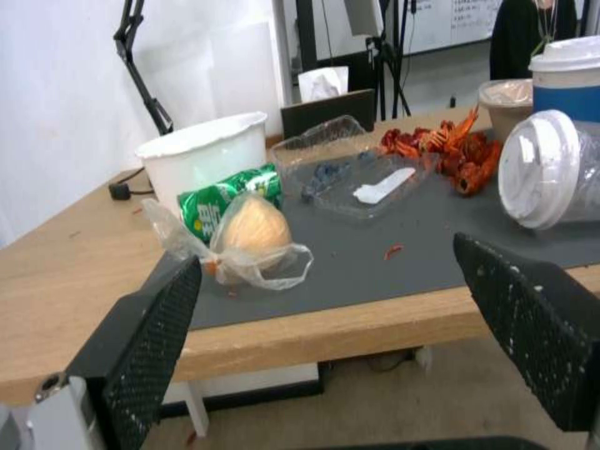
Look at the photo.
1. Camera-to-spot at 63,317 range (centimetres)?
around 34.7 cm
2. What's the depth to the dark grey rectangular mat at 375,256 (centimetres)?
around 33.0 cm
3. How far does the bagged bun at 253,228 lie from the point of view of this shot (centimetres)?
around 32.8 cm
4. If I'm looking through this camera, how far away is the spot at 255,303 (centimetres)?
around 30.2 cm
5. The spot at 229,147 and the spot at 498,211: which of them is farther from the lens?
the spot at 229,147
6. Give the depth of the spot at 20,112 relative to the camera. Answer in centimetres.
around 87.2 cm
